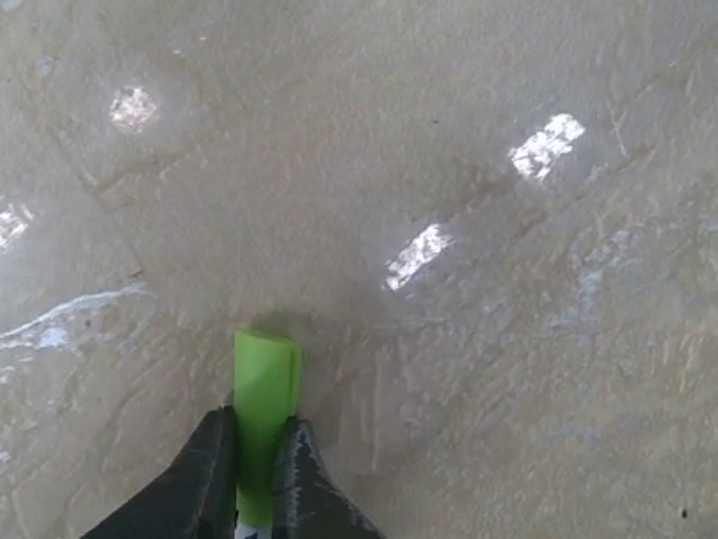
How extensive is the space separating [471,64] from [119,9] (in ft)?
0.227

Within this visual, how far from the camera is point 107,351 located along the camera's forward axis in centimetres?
14.3

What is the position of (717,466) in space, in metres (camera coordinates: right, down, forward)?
(0.082, 0.046, 0.164)

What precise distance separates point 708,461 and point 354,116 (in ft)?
0.369

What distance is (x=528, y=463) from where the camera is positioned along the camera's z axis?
6.23 inches

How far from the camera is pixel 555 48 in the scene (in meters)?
0.143

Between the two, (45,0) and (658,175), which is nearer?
(45,0)

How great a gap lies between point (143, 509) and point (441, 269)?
0.265 feet

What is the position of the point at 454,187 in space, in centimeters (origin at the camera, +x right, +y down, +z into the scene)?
(1.9, -1.7, 14.5)

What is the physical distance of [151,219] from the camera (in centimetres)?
13.9

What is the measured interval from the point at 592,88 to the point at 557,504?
0.092 m

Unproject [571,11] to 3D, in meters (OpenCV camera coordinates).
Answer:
(0.041, -0.050, 0.142)

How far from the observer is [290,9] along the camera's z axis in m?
0.136

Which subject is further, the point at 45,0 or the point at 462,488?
the point at 462,488

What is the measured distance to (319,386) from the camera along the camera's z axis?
0.149 m

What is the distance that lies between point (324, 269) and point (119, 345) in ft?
0.152

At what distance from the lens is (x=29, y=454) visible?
145 mm

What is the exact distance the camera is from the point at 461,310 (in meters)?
0.150

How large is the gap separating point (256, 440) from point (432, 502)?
0.151 ft

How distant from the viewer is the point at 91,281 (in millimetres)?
140
